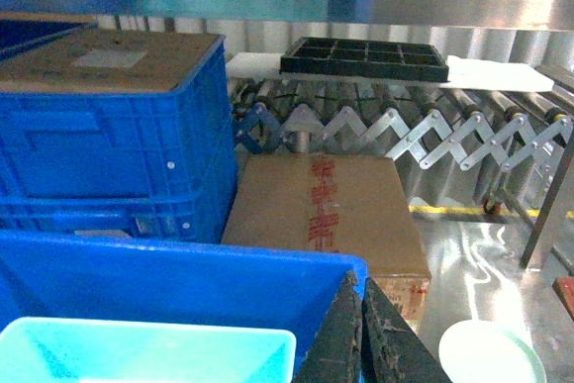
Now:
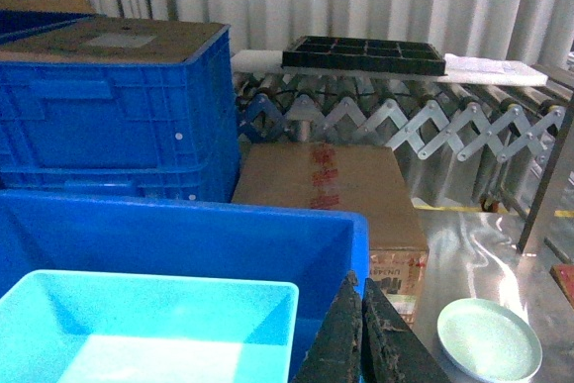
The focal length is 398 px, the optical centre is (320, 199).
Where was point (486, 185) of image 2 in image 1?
[488, 186]
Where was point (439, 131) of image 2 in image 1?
[442, 140]
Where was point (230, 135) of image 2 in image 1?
[226, 151]
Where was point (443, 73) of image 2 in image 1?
[446, 80]
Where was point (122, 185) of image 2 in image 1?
[112, 215]
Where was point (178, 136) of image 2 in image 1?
[170, 165]
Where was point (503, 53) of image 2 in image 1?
[507, 54]
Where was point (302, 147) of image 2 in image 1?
[301, 160]
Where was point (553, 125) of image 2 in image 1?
[559, 134]
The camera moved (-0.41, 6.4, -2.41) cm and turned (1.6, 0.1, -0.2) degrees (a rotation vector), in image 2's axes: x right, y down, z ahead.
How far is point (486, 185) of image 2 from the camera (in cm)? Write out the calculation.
Same point in image 1: (488, 186)
Lens distortion: small
Without the rotation = (488, 186) rotated by (-1.6, -0.1, 0.2) degrees = (487, 198)
Shift in y = 198 - 185 = 13 px
Pixels from centre = 198 - 199 = -1 px
Depth = (focal length * move down - pixels from centre * move ahead) / shift = (398 * 6.4 - (-1) * (-2.41)) / 13 = (2547.2 - 2.41) / 13 = 2544.79 / 13 = 195.8 cm
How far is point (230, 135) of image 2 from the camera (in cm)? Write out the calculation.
Same point in image 1: (226, 151)
Lens distortion: small
Without the rotation = (226, 151) rotated by (-1.6, -0.1, 0.2) degrees = (226, 162)
Shift in y = 162 - 135 = 27 px
Pixels from centre = 162 - 199 = -37 px
Depth = (focal length * move down - pixels from centre * move ahead) / shift = (398 * 6.4 - (-37) * (-2.41)) / 27 = (2547.2 - 89.17) / 27 = 2458.03 / 27 = 91.0 cm
